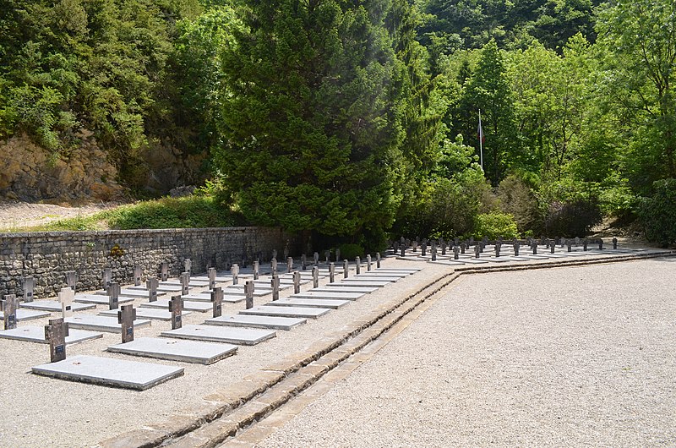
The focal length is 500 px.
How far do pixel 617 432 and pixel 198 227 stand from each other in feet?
50.7

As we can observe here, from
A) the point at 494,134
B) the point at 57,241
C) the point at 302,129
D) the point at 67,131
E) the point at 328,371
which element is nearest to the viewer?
the point at 328,371

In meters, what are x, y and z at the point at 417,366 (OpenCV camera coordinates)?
(0.95, 1.69, 5.89)

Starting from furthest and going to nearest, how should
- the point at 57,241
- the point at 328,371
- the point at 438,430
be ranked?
the point at 57,241 > the point at 328,371 > the point at 438,430

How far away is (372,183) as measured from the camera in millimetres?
19922

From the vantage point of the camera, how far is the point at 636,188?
26391 mm

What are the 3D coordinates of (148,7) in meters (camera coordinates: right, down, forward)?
(-11.89, -13.58, 31.06)

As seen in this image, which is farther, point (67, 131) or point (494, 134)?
point (494, 134)

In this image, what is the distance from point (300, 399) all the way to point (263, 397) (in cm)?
38

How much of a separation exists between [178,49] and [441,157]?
1724 cm

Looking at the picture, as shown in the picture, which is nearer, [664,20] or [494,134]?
[664,20]

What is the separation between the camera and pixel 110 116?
24.4 meters

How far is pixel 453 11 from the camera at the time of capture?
66375mm

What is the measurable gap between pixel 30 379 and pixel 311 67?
54.2 feet

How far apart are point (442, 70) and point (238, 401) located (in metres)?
35.8

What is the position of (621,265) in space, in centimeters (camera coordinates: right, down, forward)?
(1028, 152, 1798)

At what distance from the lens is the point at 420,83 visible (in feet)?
88.8

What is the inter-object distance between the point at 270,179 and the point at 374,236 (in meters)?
5.28

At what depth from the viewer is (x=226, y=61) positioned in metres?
19.6

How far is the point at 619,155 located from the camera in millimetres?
27875

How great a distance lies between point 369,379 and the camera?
5449 mm

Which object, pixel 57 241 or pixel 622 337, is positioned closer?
pixel 622 337

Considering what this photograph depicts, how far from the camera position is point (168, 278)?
49.8ft
